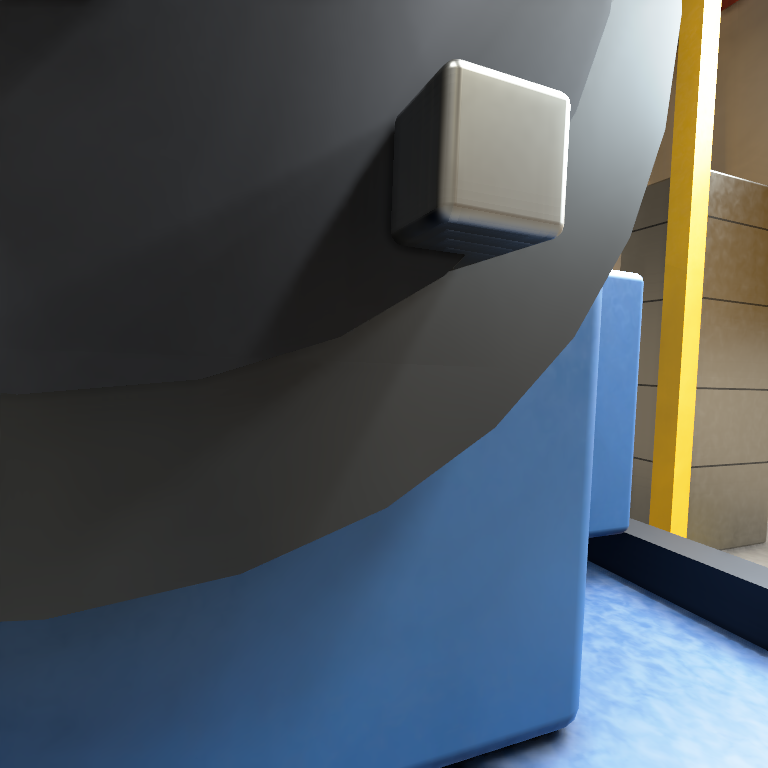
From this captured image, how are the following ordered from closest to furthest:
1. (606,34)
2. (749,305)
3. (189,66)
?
(189,66) → (606,34) → (749,305)

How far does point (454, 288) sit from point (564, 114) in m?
0.179

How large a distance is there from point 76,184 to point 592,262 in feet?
1.581

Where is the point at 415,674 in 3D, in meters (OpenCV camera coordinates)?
(0.041, 0.381, 0.643)

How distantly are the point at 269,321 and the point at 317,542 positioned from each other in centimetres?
33.5

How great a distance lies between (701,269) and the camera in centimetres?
240.4

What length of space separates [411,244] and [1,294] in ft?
0.859

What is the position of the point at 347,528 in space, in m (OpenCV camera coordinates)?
(-0.044, 0.176, 0.595)

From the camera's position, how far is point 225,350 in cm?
33.0

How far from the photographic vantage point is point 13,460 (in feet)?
1.133

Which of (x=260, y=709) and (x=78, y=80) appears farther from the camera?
(x=260, y=709)

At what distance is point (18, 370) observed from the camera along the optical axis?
0.938 feet

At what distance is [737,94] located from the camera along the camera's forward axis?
11.238 feet

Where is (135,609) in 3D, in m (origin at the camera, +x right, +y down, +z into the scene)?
(-0.258, 0.234, 0.509)

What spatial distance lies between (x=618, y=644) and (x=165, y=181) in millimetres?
1185

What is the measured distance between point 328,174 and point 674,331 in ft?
8.345

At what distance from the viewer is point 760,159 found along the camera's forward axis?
10.762 feet

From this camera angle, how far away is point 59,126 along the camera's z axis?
28.7cm

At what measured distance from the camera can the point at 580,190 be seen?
1.732 feet

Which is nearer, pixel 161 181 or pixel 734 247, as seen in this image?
pixel 161 181

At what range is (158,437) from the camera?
0.381 metres

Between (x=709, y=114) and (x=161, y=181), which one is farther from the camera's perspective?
(x=709, y=114)

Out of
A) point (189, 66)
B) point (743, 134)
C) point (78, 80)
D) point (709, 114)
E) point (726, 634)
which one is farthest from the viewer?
point (743, 134)
